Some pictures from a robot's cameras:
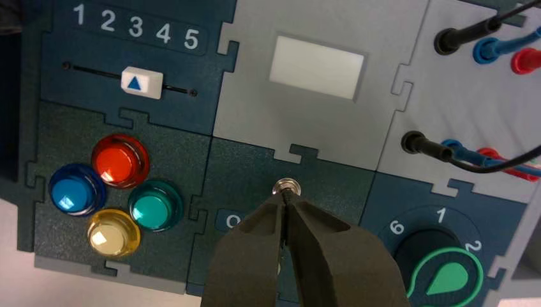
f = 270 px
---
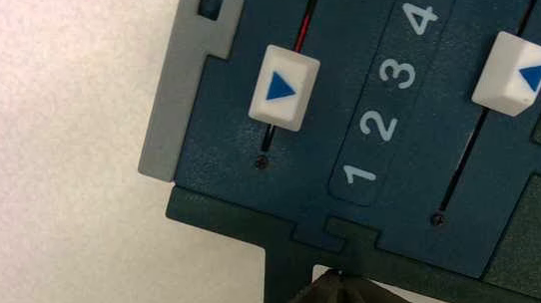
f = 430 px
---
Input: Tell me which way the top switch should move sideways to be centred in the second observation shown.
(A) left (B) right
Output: (A)
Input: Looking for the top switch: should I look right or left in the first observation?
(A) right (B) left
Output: (B)
